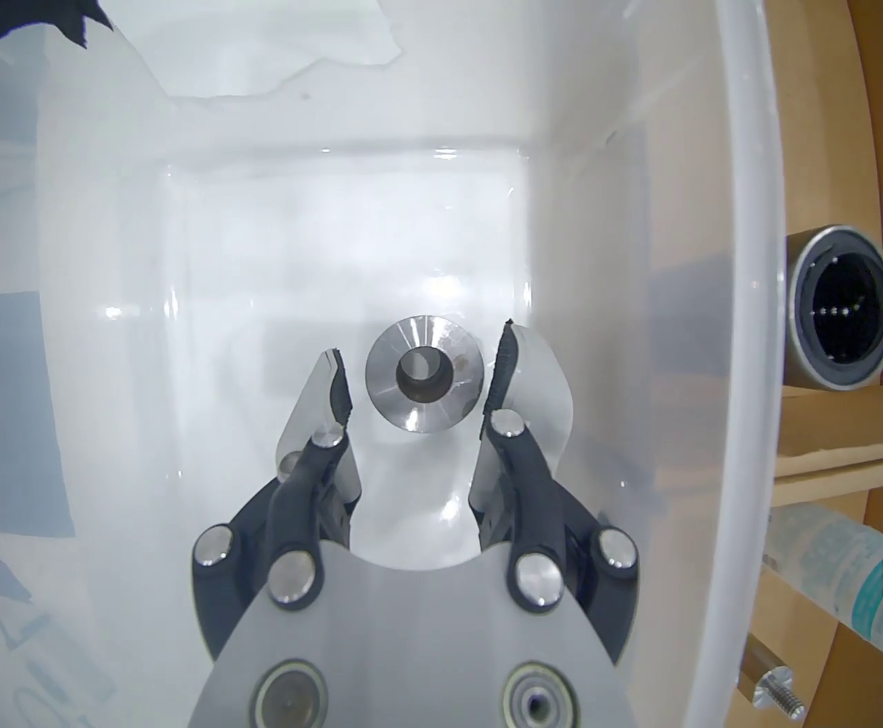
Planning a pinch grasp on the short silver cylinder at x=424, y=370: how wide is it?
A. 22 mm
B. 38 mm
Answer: B
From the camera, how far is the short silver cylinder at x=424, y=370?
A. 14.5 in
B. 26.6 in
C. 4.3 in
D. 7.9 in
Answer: C
